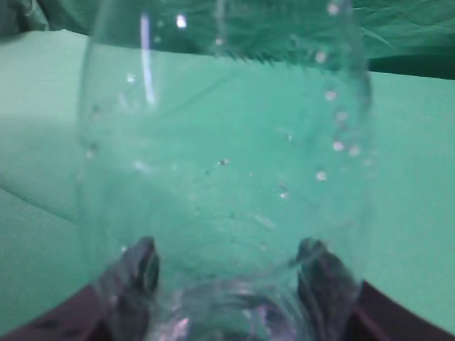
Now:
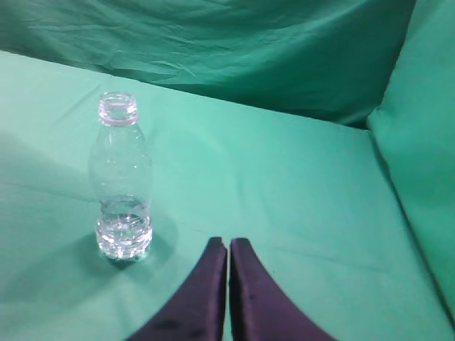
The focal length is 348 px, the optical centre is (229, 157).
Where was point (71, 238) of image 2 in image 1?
out of view
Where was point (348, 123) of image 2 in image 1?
out of view
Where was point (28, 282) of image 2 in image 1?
out of view
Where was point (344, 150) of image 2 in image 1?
out of view
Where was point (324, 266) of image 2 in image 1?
out of view
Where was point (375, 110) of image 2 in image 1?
out of view
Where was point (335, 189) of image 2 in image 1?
out of view
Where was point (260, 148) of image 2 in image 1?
out of view
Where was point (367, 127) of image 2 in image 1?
out of view
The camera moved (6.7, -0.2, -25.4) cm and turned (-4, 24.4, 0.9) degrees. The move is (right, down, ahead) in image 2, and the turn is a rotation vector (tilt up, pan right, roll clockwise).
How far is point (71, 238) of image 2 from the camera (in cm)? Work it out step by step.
Same point in image 1: out of view, so can't triangulate
Depth by eye: about 37.1 cm
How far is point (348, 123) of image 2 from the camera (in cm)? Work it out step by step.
Same point in image 1: out of view, so can't triangulate
Depth by eye: about 66.7 cm
